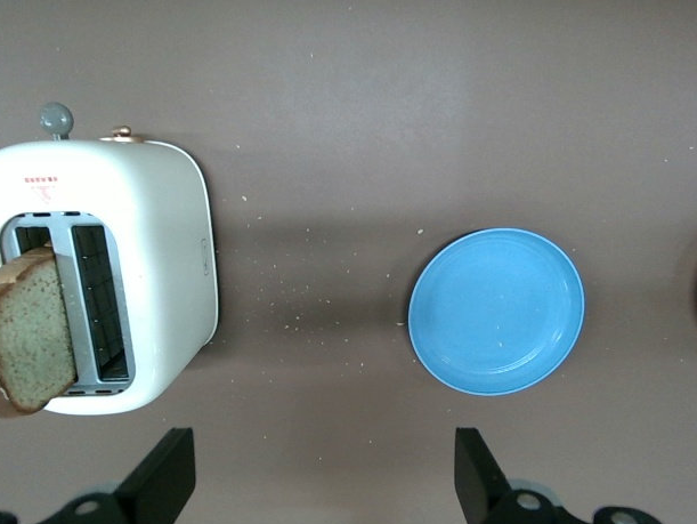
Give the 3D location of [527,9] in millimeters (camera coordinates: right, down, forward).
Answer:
(180, -253, 443)

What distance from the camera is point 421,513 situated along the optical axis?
580 millimetres

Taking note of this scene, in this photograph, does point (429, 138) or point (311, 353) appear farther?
point (311, 353)

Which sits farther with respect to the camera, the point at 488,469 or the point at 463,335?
the point at 463,335

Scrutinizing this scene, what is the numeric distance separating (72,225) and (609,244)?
0.532m

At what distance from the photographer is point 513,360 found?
52.1cm

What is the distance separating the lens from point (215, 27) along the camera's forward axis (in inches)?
17.59

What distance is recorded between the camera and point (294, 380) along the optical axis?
53.5 cm

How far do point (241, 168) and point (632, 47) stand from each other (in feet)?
1.395

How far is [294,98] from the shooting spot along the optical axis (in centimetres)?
46.2

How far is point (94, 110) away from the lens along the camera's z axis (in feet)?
1.522

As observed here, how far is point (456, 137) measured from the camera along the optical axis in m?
0.471

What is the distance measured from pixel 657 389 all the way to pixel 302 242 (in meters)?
0.475

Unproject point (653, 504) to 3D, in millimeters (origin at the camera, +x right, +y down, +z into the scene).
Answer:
(408, 324, 577)

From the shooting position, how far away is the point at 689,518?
1.908 ft

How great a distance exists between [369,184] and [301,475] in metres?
0.379

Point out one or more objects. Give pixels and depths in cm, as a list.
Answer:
- toaster (156, 277): 34.7 cm

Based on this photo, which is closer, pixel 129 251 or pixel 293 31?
pixel 129 251
